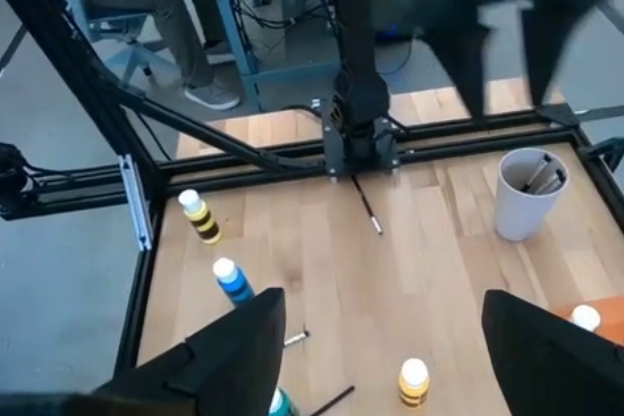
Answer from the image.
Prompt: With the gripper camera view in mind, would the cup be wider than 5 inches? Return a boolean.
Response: False

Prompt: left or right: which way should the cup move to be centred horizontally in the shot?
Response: left

